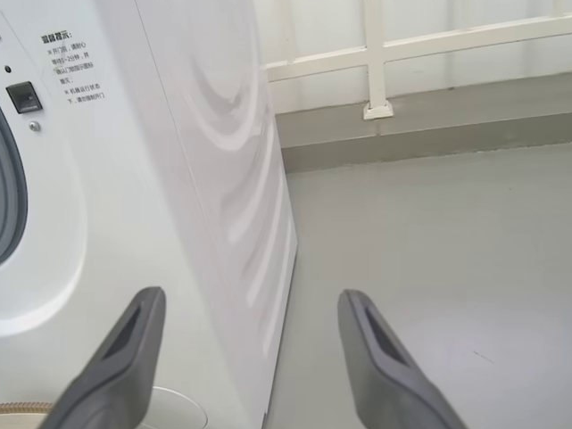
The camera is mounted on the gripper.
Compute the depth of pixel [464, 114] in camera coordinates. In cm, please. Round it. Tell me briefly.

Looking through the camera, pixel [464, 114] is about 101 cm away.

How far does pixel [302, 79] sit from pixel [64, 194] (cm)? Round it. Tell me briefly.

The Euclidean distance from pixel [64, 194] to pixel [302, 79] measures 89 cm.

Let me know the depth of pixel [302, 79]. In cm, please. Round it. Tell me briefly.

From the viewpoint of this photo, pixel [302, 79] is 114 cm away.

